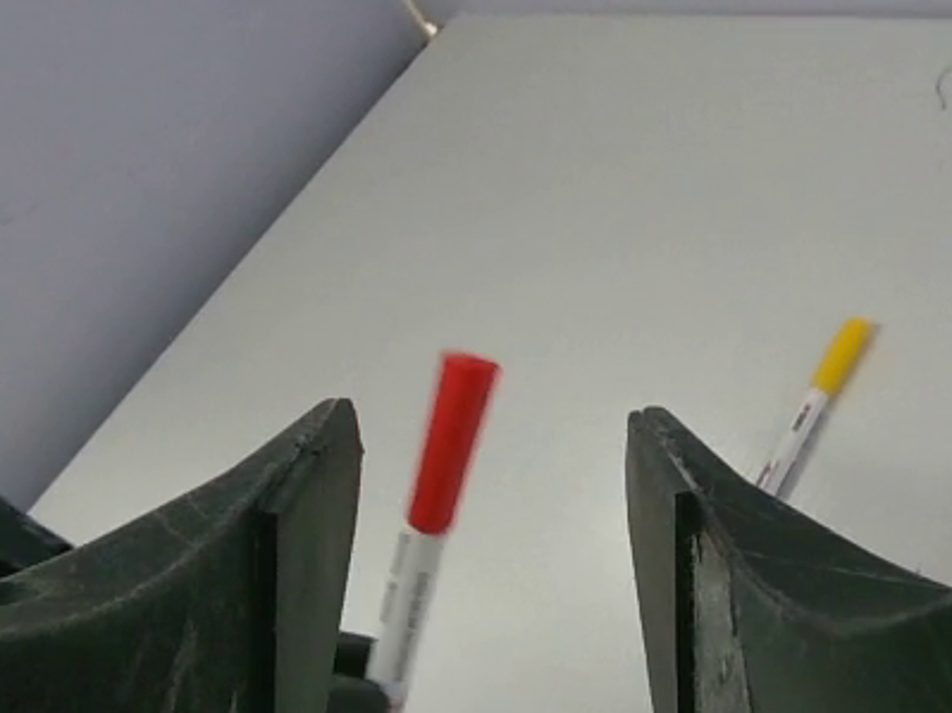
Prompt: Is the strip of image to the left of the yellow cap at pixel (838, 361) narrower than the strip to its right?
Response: no

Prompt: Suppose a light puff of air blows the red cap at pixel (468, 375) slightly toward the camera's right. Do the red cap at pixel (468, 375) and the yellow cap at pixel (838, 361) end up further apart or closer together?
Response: closer together

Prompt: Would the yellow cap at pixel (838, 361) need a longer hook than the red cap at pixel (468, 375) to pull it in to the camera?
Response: yes

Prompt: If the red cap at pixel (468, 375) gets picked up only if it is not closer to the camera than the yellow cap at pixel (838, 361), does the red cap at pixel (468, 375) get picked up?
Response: no

